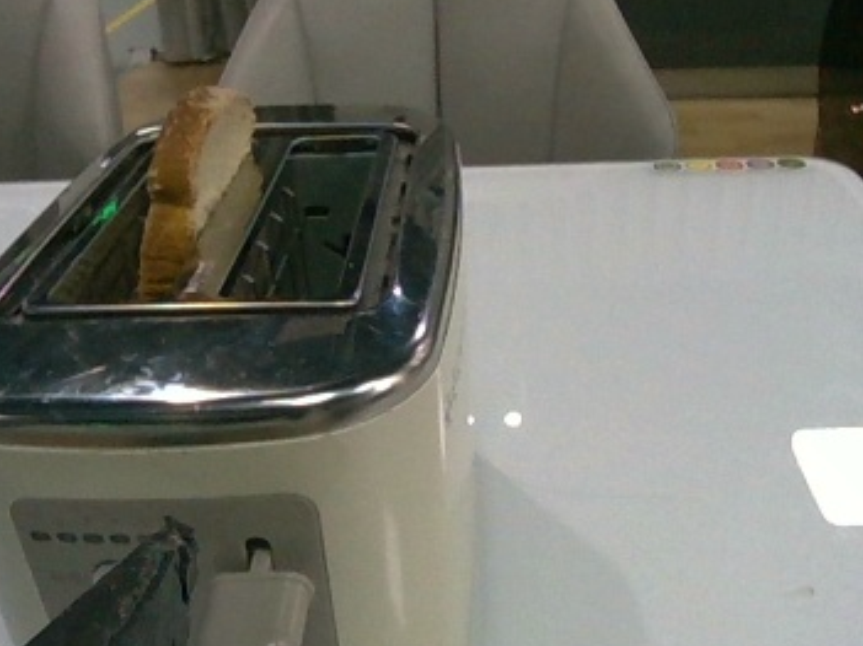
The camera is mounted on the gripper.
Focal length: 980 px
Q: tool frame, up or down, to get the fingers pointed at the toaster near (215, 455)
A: Down.
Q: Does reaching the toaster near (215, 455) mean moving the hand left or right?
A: Left.
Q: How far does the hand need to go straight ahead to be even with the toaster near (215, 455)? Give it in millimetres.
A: 122 mm.
